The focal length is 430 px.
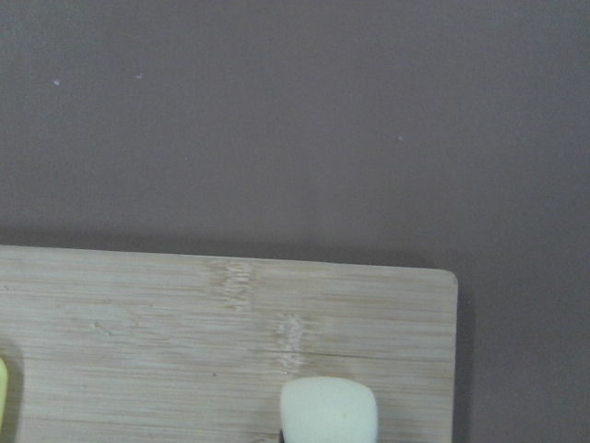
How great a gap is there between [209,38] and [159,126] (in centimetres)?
4.4

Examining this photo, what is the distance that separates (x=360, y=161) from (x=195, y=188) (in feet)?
0.235

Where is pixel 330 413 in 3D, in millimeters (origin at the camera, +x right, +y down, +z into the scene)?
(11, 62, 140)

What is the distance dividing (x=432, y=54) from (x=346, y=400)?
5.70 inches

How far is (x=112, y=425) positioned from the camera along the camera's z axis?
162mm

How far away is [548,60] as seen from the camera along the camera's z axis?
0.185m

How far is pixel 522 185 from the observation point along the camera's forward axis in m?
0.183

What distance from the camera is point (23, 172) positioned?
0.605 feet

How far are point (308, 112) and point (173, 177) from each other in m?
0.064

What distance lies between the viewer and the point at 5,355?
0.163 metres

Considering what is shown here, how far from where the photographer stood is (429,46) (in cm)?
18.5

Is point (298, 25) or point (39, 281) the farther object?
point (298, 25)

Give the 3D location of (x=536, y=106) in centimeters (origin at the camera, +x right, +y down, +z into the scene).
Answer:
(10.4, -5.1, 18.4)

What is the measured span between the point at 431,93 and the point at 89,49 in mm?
150

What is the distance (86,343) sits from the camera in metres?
0.164

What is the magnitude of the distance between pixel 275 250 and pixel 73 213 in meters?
0.088

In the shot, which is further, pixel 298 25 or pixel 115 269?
pixel 298 25

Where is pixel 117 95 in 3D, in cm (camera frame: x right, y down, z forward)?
(-7.7, -5.6, 18.5)

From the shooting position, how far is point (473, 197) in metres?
0.183

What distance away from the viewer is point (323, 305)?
164 mm
